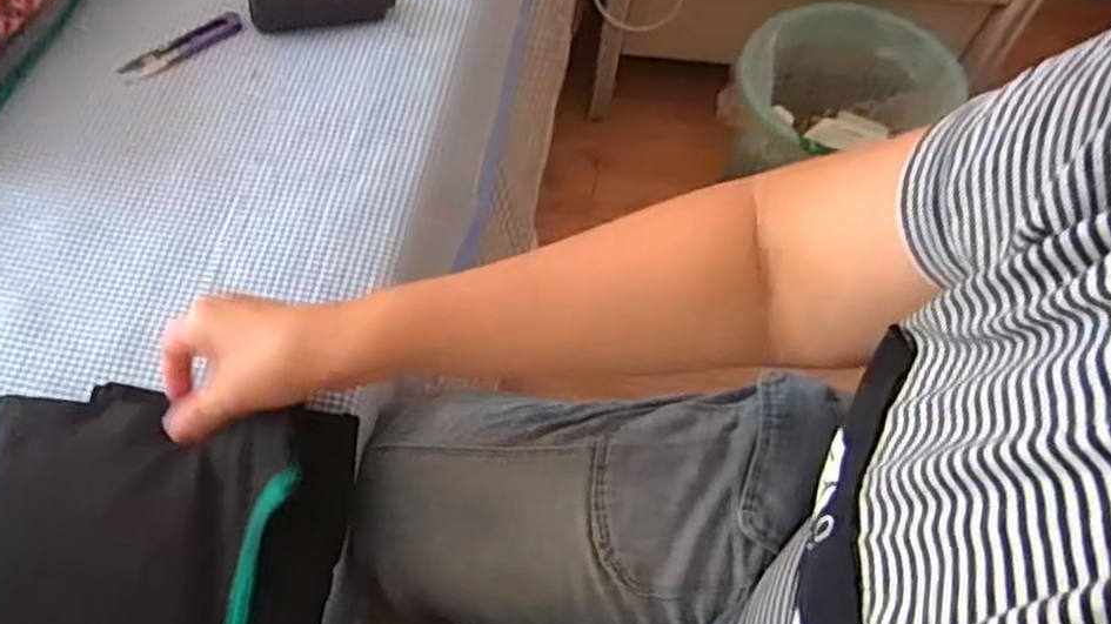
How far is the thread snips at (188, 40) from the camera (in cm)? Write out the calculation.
Edges: (125, 77), (241, 17)
Physical span: about 10.1 cm
Apparent span = sqrt((241 - 125)^2 + (77 - 17)^2) = 131 px
Focal length: about 810 px
Distance from the camera = focal length * physical span / apparent span = 810 * 10.1 / 131 = 62.5 cm
